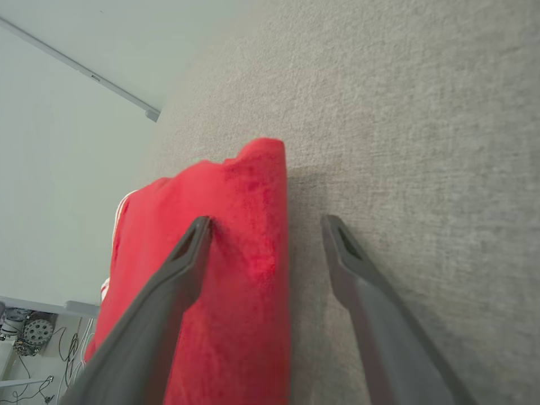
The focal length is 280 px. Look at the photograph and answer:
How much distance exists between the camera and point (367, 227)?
0.113m

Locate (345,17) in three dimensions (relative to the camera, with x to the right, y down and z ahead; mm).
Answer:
(47, -116, 175)

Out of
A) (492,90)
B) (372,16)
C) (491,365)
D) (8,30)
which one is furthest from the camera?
(8,30)

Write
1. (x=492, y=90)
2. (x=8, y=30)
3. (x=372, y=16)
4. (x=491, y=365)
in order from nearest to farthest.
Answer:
(x=491, y=365), (x=492, y=90), (x=372, y=16), (x=8, y=30)

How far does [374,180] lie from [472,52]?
0.060 m

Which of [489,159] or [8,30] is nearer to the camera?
[489,159]

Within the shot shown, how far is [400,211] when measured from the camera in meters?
0.105

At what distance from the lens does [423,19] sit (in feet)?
0.420

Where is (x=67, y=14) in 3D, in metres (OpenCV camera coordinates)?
(-0.673, -0.627, 0.860)

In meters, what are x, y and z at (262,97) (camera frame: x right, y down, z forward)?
(-0.006, -0.082, 0.216)

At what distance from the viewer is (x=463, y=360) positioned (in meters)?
0.080

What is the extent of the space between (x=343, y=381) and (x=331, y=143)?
0.344 feet

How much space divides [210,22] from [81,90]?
2.535ft

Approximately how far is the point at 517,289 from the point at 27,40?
1.524m

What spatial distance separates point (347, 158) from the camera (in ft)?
0.435

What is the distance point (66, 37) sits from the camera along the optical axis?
965 millimetres

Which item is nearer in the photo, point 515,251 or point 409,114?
point 515,251

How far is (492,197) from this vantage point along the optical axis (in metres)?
0.086

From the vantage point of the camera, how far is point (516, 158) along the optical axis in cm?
8.4

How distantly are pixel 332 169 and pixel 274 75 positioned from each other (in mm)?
118

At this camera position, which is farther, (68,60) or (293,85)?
(68,60)

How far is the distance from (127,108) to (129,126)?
8.5 cm

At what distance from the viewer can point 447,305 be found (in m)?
0.087
